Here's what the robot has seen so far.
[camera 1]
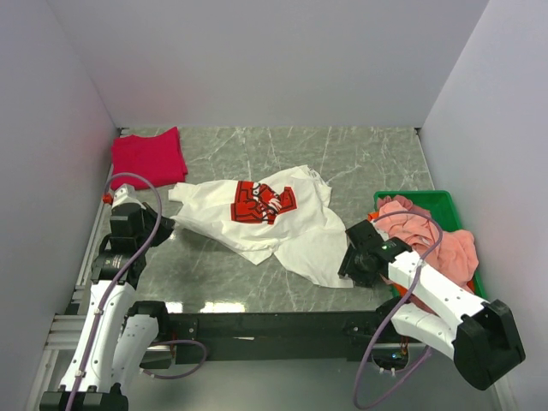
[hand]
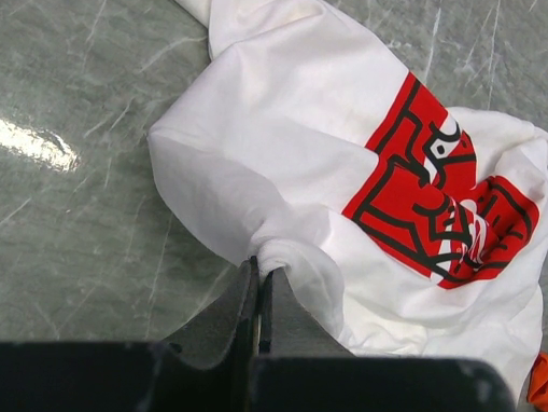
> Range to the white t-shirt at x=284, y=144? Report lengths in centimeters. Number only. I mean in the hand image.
31.2
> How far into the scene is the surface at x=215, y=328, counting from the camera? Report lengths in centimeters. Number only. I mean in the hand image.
8.7
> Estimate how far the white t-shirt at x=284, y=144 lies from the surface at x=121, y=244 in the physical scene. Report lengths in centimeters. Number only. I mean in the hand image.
13.4
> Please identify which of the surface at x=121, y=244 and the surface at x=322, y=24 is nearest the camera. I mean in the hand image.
surface at x=121, y=244
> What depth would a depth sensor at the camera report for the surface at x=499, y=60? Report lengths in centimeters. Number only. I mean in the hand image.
49.7
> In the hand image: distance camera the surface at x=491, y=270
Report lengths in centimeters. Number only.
38.7
